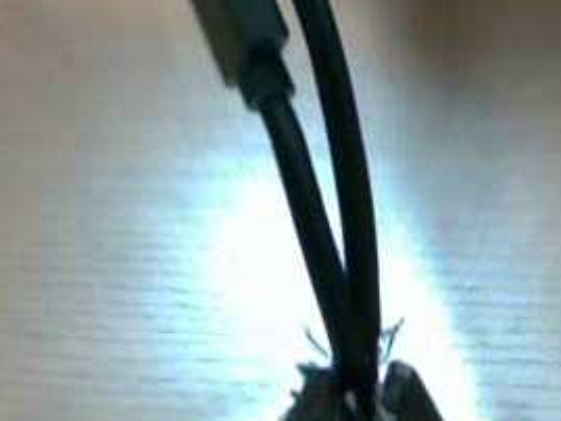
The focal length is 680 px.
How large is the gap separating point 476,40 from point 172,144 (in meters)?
0.069

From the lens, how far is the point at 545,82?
0.420 ft

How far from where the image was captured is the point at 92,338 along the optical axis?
7.00 inches

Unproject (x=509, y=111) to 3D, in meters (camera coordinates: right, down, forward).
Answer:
(0.046, -0.020, 0.132)

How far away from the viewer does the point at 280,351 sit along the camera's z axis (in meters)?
0.167

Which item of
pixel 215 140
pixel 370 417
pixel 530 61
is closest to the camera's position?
pixel 370 417

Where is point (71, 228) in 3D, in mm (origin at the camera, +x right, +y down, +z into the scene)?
(-49, 4, 166)

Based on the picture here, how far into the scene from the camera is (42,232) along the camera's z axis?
16.8 centimetres

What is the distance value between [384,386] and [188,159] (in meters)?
0.081

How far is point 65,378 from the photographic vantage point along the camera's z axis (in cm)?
18.5

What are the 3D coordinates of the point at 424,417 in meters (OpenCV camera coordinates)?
(0.017, 0.024, 0.077)

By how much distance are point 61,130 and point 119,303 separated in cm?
4.4

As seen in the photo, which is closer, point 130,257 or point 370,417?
point 370,417

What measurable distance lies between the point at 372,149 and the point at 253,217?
0.104 feet

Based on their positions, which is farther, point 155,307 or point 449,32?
point 155,307

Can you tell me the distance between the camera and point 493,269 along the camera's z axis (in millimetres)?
146

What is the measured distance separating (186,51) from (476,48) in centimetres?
5.9

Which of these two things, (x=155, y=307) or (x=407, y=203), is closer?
(x=407, y=203)

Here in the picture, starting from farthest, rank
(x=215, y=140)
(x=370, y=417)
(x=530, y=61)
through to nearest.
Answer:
(x=215, y=140) > (x=530, y=61) > (x=370, y=417)

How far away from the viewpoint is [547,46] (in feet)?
0.412

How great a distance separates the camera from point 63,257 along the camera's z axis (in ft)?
0.557

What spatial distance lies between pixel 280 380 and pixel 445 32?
9.3cm

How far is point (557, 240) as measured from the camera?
0.140 meters
